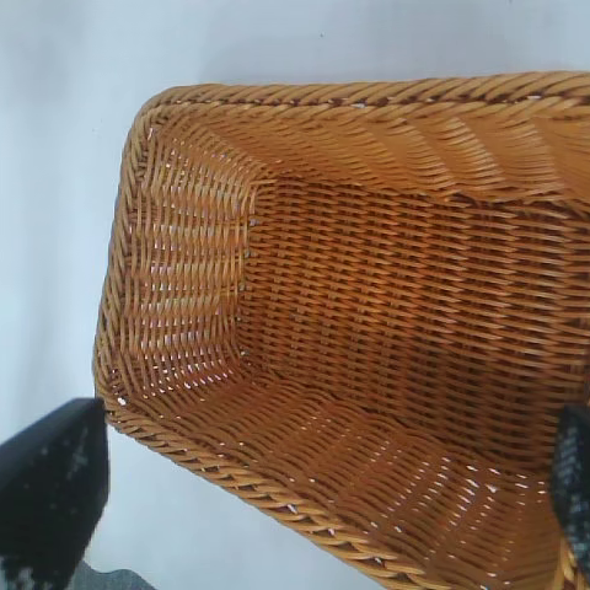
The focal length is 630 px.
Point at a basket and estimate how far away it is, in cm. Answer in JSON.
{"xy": [402, 92], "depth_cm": 24.7}
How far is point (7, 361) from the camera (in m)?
0.565
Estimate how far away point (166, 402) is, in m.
0.359
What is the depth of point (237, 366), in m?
0.396
